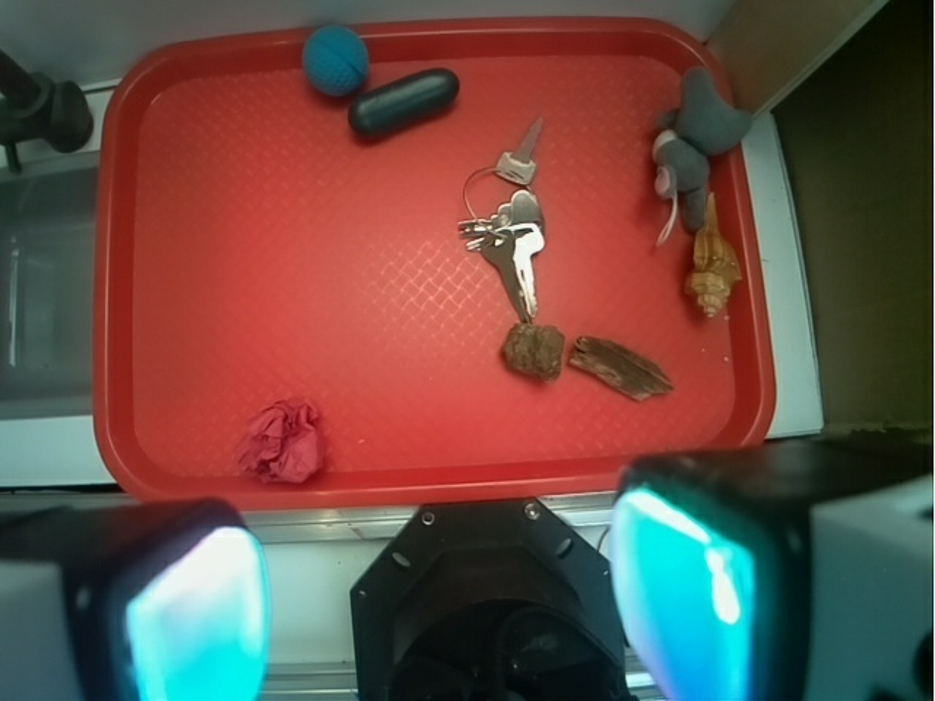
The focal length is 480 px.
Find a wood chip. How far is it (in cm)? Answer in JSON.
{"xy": [620, 368], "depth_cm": 28.7}
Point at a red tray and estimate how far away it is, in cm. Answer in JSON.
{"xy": [265, 265], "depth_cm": 30.7}
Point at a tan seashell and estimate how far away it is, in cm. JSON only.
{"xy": [715, 265], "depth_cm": 28.1}
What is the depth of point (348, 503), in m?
0.283
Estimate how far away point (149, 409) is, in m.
0.298
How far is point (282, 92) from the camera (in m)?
0.317
